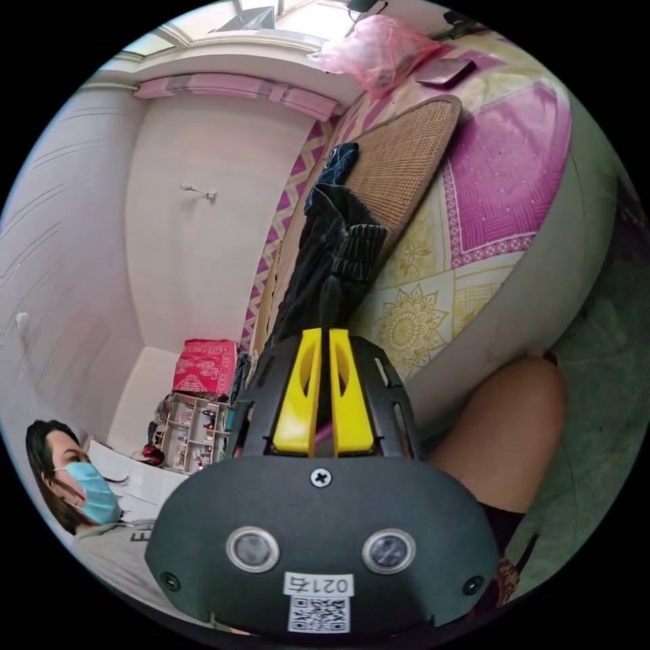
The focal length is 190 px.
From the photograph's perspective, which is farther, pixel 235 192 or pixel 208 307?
pixel 208 307

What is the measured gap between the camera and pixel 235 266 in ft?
10.005

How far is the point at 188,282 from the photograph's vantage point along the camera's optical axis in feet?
9.777

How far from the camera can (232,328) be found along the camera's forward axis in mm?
4029

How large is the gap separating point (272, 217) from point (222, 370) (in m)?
3.272

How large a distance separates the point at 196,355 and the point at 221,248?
2519mm

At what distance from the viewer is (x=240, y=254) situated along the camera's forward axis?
2.919m

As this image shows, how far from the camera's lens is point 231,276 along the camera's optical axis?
316.5 cm

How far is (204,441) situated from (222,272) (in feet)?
11.433

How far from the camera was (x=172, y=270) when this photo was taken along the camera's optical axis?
2717 millimetres

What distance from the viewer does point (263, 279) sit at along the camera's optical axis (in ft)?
10.932

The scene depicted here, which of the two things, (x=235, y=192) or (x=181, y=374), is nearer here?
(x=235, y=192)

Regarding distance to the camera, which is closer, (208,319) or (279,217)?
(279,217)

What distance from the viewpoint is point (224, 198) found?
2.222 m

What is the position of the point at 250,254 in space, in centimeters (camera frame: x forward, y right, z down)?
(296.1, -129.3, -126.3)

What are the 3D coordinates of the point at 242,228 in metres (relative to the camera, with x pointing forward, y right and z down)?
(2.626, -1.324, -1.584)

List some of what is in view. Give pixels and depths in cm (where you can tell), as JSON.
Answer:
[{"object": "pink bag", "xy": [379, 47]}, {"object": "blue cloth", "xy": [334, 163], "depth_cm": 61.3}, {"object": "jeans", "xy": [332, 244]}]

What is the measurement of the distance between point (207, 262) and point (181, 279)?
67.1 centimetres
